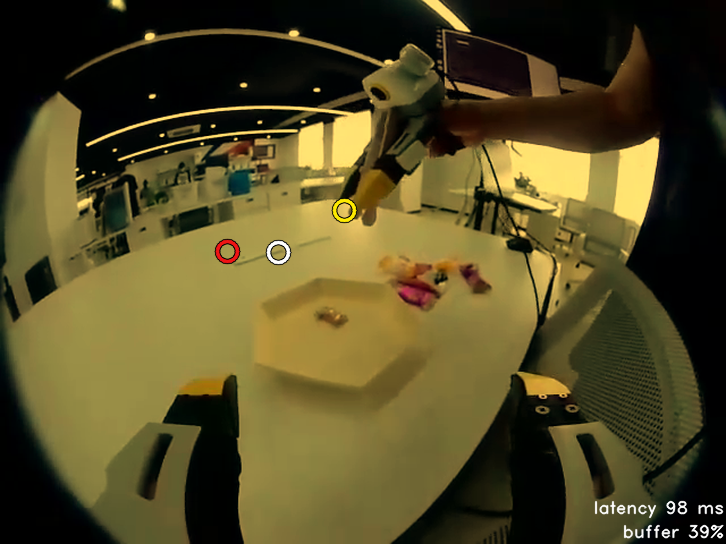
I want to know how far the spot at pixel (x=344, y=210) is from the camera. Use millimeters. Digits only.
1066
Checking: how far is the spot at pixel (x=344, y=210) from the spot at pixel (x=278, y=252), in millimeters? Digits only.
548
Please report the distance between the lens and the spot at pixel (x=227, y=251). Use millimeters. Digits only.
599
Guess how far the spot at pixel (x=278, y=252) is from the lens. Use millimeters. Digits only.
585
